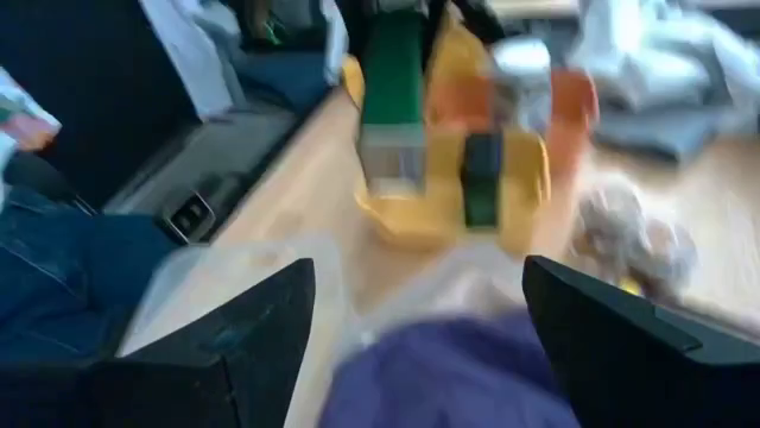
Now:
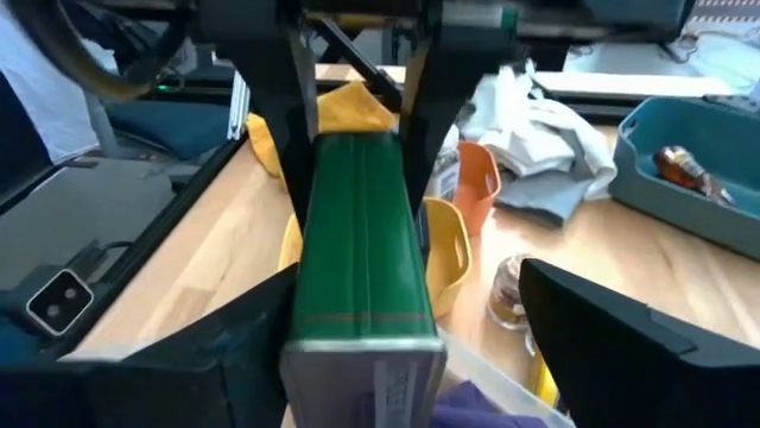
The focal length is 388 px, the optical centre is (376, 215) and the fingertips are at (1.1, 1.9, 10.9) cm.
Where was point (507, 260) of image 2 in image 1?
[592, 195]
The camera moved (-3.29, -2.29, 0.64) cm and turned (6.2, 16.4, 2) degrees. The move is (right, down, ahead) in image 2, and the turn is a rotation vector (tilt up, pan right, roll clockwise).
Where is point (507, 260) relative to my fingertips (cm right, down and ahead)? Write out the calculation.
In image 1: (592, 195)
Lens distortion: small
Corrected for the turn = (592, 195) rotated by (-6.2, -16.4, -2) degrees = (463, 232)
Shift in x = 463 - 507 = -44 px
Pixels from centre = 463 - 376 = 87 px
Depth = (focal length · move right - pixels from centre · move ahead) / shift = (388 · (-3.29) - 87 · 0.64) / (-44) = (-1276.52 - 55.68) / (-44) = -1332.2 / (-44) = 30.3 cm
Right of the camera = (x - centre x) · depth / focal length = (507 - 376) · 30.3 / 388 = 10.2 cm
Down from the camera = (y - centre y) · depth / focal length = (260 - 215) · 30.3 / 388 = 3.5 cm
Offset = (right, down, depth) - fingertips = (10.2, 3.5, 30.3) - (1.1, 1.9, 10.9) = (9.1, 1.6, 19.4) cm
Would closing now pinch that exact spot? no
